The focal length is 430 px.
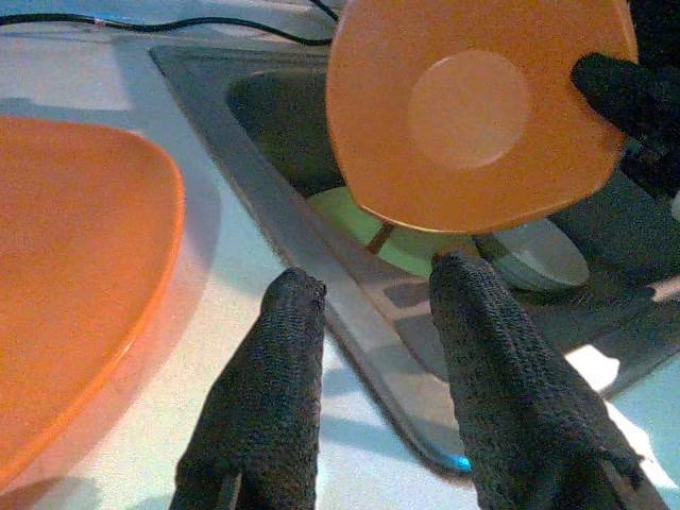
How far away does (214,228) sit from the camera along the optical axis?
0.20 m

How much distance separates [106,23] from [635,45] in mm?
413

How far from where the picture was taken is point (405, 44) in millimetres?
252

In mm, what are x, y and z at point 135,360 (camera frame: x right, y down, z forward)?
(-68, 33, 141)

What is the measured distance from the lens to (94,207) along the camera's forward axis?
0.592 feet

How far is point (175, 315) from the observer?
0.16 m

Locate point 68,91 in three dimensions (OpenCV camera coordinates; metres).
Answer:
(-0.183, -0.112, 0.285)

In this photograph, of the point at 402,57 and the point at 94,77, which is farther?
the point at 94,77

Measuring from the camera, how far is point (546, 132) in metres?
0.24

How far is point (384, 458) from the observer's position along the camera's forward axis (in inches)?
5.20

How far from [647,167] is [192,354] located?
0.711ft

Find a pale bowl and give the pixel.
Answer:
(537, 256)

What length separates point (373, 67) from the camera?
10.01 inches

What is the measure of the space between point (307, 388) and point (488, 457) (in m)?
0.03

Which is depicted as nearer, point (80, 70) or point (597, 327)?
point (597, 327)

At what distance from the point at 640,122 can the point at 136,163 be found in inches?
9.15

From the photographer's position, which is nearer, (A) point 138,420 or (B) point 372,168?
(A) point 138,420

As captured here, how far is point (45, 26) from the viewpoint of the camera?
1.197ft
